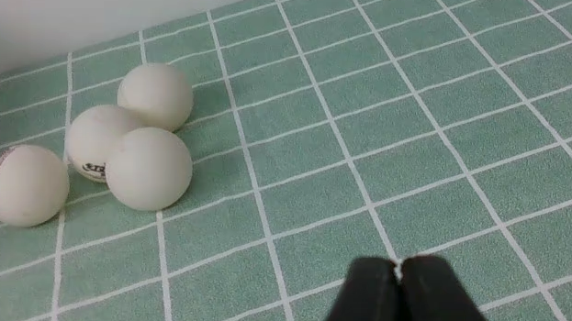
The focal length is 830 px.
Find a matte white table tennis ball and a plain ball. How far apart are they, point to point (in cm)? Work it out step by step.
Matte white table tennis ball: pixel (25, 174), depth ≈ 39.9 cm
Plain ball: pixel (102, 124), depth ≈ 41.9 cm
Gap in the image plane ≈ 3.8 cm
Depth gap = 41.9 - 39.9 = 2.0 cm
Distance = √(gap in the image plane² + depth gap²) = √(3.8² + 2.0²) = 4.3 cm
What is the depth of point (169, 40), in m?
0.567
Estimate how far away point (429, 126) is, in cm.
42.5
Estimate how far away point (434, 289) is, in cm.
10.2
